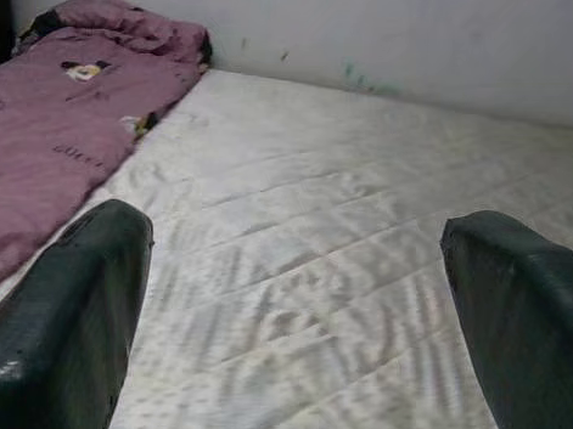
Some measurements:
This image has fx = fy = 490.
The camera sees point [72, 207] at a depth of 72.5cm.
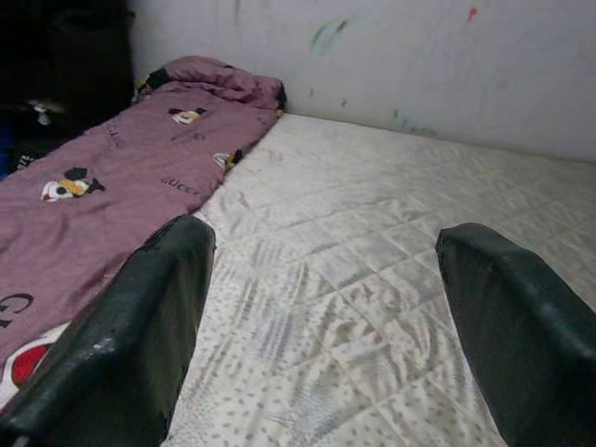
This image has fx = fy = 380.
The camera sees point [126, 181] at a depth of 81.2cm.
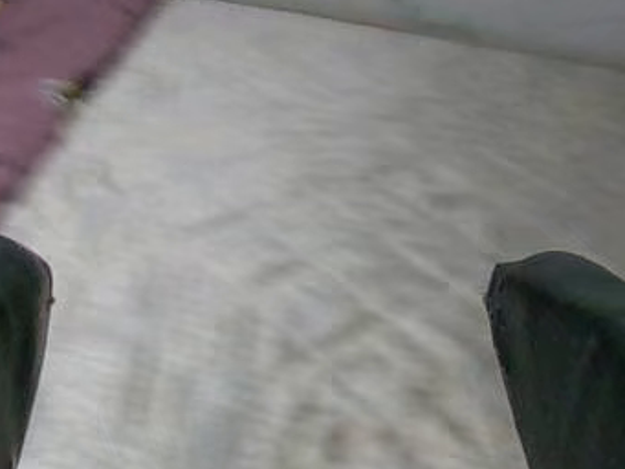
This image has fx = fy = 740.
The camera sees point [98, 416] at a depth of 52.4cm.
